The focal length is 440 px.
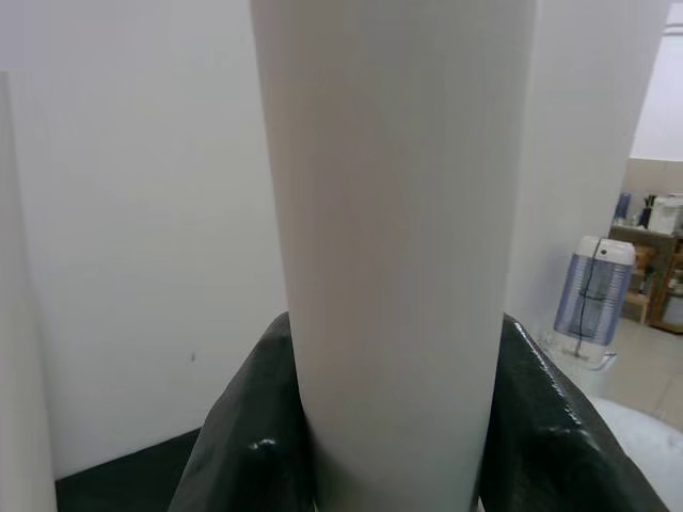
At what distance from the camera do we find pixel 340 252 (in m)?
0.055

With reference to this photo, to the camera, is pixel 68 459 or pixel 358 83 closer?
pixel 358 83

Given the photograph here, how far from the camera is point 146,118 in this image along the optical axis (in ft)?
1.472

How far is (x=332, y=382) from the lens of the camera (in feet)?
0.193

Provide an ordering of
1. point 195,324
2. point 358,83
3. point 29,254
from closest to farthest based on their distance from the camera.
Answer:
point 358,83 < point 29,254 < point 195,324

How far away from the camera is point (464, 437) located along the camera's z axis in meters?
0.062

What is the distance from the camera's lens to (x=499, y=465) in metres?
0.061

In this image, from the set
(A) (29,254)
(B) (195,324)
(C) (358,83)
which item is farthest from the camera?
(B) (195,324)

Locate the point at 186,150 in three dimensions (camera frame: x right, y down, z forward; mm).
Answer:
(-174, -117, 482)

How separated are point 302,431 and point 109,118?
0.455 m

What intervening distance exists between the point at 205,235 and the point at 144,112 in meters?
0.149

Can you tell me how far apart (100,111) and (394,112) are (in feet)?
1.492

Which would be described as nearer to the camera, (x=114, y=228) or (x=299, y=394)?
(x=299, y=394)

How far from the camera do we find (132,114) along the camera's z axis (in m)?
0.438

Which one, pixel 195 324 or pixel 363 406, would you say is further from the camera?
pixel 195 324

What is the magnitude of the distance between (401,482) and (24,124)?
0.456 meters

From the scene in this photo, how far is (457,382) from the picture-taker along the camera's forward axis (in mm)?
58

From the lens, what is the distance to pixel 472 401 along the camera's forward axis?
0.061 meters

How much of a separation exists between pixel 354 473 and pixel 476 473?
19 millimetres

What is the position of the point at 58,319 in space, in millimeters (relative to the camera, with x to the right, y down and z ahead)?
(-285, 63, 435)

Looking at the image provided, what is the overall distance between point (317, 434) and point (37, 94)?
0.449 metres

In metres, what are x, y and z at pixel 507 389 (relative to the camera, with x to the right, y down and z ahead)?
(0.024, 0.019, 0.063)

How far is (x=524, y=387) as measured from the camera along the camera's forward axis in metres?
0.062
